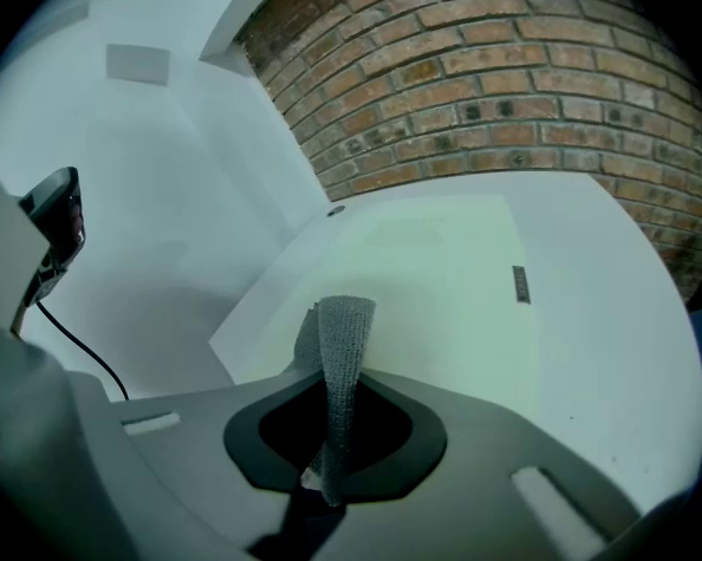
Input: The surface at (225,147) or the surface at (287,131): which one is farther away from the camera? Answer in a sentence.
Output: Of the surface at (225,147) and the surface at (287,131), the one farther from the camera is the surface at (287,131).
Input: Please compute the straight-line distance between the surface at (287,131) and the surface at (326,204). In m, please. Answer in a sentence.
Output: The estimated distance from the surface at (326,204) to the surface at (287,131) is 0.30 meters.
Input: what is distance of the surface at (326,204) to the camera
In m, please. Answer in a sentence.
Output: Relative to the camera, the surface at (326,204) sits at a depth of 0.65 meters.
Input: Checking: how far is the surface at (226,347) from my camera right now, in m? Answer in a sentence.
Output: From the lens, the surface at (226,347) is about 0.30 meters away.
Input: I'm checking: the surface at (233,233) further than 0.58 meters from the camera?
Output: No.
Input: Distance of the surface at (279,239) from the lens, in m? Answer in a sentence.
Output: The depth of the surface at (279,239) is 0.54 meters.
Input: For the log: distance between the surface at (233,233) and the surface at (225,147), in m? Answer in a sentence.
Output: As the crow flies, the surface at (233,233) to the surface at (225,147) is 0.25 meters.
Input: What is the Euclidean distance between the surface at (200,148) and the surface at (226,347), in m? Answer in a sentence.
Output: The estimated distance from the surface at (226,347) to the surface at (200,148) is 0.53 meters.
